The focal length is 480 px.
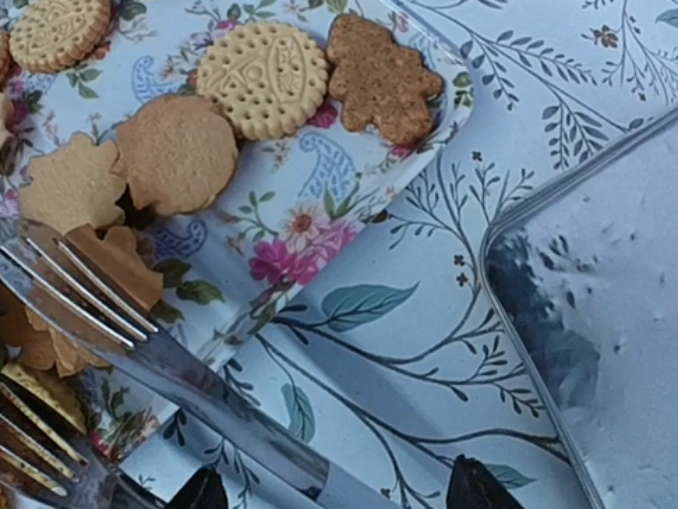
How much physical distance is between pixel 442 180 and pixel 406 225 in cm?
2.2

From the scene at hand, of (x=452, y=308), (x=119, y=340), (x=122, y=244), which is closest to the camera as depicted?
(x=119, y=340)

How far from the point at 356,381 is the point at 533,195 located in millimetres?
91

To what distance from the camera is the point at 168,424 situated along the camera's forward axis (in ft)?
0.485

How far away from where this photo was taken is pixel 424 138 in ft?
0.524

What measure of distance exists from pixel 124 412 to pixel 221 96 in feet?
0.372

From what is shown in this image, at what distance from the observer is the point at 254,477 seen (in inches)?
5.75

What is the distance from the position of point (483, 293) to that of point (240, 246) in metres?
0.084

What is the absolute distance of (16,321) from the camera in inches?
4.93

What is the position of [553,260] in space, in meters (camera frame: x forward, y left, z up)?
(0.159, -0.077, -0.002)

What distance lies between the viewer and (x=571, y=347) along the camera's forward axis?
154 mm

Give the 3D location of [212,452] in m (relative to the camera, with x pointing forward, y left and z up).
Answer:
(0.147, 0.042, -0.067)

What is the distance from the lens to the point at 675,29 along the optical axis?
0.185 m

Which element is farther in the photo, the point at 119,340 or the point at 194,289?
the point at 194,289

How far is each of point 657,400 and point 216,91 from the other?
0.663ft

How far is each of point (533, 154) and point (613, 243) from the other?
0.046 meters

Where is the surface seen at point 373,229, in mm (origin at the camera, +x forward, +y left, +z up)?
(162, -12, 9)

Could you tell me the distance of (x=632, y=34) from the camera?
7.18 inches

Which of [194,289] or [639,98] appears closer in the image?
[194,289]

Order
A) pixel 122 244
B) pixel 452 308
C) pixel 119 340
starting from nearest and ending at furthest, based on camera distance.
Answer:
pixel 119 340 → pixel 122 244 → pixel 452 308

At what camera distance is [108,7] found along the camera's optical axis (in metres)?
0.166

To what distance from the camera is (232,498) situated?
0.145 m

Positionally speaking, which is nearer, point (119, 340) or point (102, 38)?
point (119, 340)
